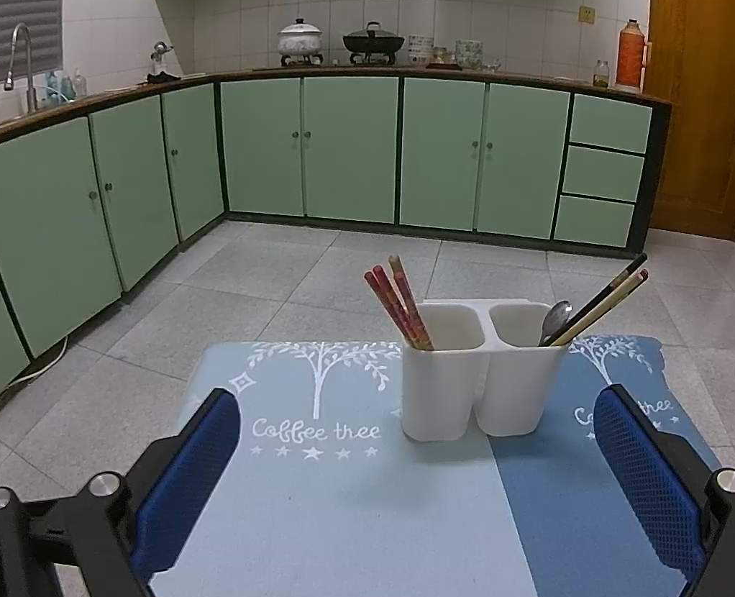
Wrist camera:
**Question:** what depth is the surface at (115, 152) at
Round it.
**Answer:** Approximately 137 centimetres

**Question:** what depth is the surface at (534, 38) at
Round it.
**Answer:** Approximately 188 centimetres

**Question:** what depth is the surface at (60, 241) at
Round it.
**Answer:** Approximately 120 centimetres

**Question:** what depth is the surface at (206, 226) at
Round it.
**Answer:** Approximately 210 centimetres

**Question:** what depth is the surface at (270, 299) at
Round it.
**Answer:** Approximately 162 centimetres

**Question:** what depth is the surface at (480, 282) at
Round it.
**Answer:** Approximately 170 centimetres

